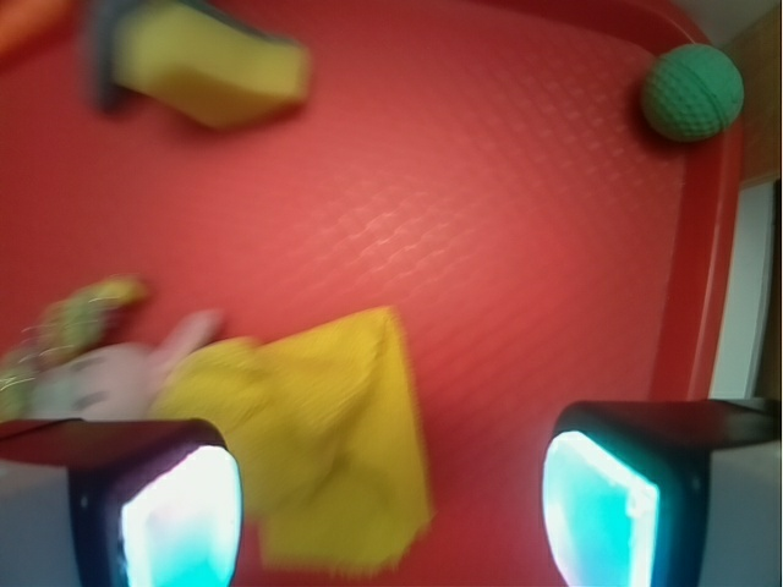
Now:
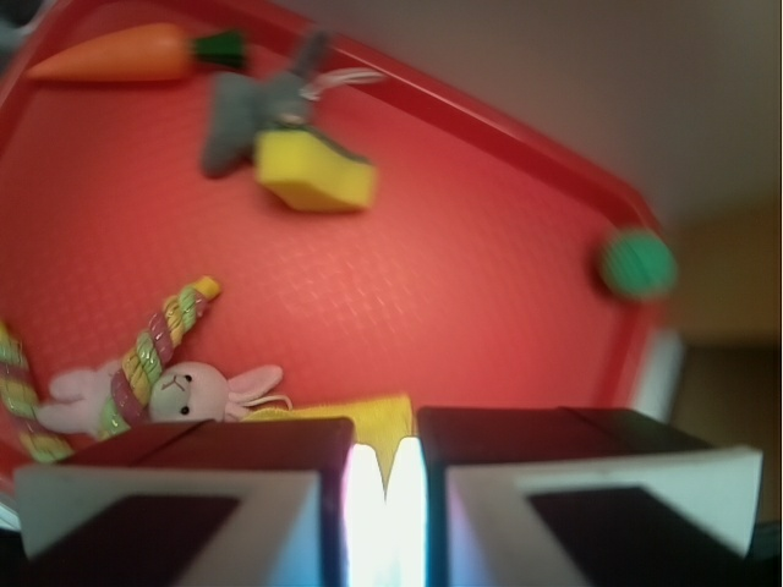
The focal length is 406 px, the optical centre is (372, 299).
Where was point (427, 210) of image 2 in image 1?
[387, 89]
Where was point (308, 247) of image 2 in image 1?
[242, 173]
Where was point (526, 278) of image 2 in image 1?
[544, 148]
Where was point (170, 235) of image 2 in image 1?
[82, 200]
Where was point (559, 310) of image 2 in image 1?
[600, 182]
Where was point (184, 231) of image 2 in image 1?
[95, 191]
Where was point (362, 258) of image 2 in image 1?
[313, 171]
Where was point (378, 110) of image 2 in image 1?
out of view
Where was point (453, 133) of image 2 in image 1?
out of view
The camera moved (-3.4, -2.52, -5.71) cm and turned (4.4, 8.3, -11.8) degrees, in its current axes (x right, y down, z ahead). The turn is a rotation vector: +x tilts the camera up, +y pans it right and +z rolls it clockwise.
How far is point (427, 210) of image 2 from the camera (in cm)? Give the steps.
Same point in image 1: (387, 89)
Lens distortion: small
Corrected for the turn = (387, 89) rotated by (-4.4, -8.3, 11.8) degrees = (367, 129)
Parallax in y = 129 - 210 = -81 px
Pixels from centre = 129 - 299 = -170 px
Depth = (focal length * move down - pixels from centre * move ahead) / parallax = (406 * (-2.52) - (-170) * (-5.71)) / (-81) = (-1023.12 - 970.7) / (-81) = -1993.82 / (-81) = 24.6 cm
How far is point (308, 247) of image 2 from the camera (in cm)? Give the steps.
Same point in image 1: (242, 173)
Lens distortion: small
Corrected for the turn = (242, 173) rotated by (-4.4, -8.3, 11.8) degrees = (205, 170)
Parallax in x = 205 - 308 = -103 px
Pixels from centre = 205 - 372 = -167 px
Depth = (focal length * move right - pixels from centre * move ahead) / parallax = (406 * (-3.4) - (-167) * (-5.71)) / (-103) = (-1380.4 - 953.57) / (-103) = -2333.97 / (-103) = 22.7 cm
